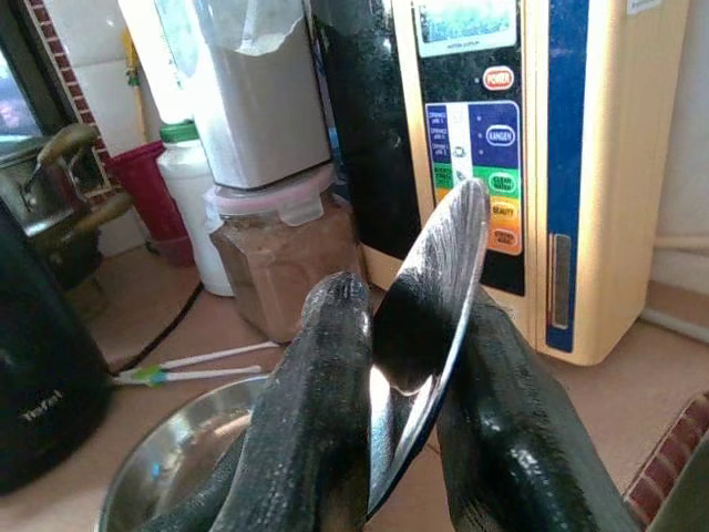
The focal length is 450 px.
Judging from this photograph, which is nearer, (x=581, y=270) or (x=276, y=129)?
(x=581, y=270)

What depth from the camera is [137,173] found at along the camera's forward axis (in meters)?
0.55

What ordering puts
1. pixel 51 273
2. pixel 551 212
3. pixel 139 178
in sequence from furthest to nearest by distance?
1. pixel 139 178
2. pixel 51 273
3. pixel 551 212

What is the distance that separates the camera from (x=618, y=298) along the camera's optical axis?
0.964 ft

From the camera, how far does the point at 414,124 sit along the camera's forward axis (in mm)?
310

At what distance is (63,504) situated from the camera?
31.0 cm

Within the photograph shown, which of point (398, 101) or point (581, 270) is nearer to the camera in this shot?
point (581, 270)

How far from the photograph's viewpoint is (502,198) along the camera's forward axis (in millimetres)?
282

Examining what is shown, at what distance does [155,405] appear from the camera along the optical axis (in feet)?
1.25

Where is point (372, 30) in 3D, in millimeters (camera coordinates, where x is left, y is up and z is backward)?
(-14, 158, -304)

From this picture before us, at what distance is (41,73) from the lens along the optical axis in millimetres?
630

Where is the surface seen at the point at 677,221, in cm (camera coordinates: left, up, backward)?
(-27.1, 3.1, -36.4)

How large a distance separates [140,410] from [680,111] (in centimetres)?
49.9

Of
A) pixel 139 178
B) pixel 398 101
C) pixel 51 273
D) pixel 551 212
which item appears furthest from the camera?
pixel 139 178

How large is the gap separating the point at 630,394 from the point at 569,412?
11.71 inches

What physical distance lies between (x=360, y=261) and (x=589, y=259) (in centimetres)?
21.1

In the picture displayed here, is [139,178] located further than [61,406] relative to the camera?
Yes

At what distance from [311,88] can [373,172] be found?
0.09 m

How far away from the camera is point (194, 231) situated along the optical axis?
1.609 feet

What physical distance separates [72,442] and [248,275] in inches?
7.34

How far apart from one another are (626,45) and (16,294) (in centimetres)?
40.0

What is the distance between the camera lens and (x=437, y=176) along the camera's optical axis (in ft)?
1.03

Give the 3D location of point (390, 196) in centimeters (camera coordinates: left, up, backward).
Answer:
(-3.1, 5.1, -36.5)
